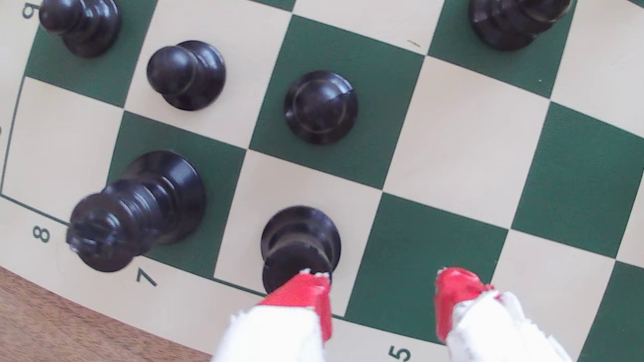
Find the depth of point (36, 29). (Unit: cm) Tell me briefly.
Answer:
Around 15.1 centimetres.
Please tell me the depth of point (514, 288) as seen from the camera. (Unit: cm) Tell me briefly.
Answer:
About 16.2 centimetres.
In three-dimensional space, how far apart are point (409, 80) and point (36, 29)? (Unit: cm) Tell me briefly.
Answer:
Close to 10.7 centimetres.
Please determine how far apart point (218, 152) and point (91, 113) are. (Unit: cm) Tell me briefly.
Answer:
About 3.9 centimetres.
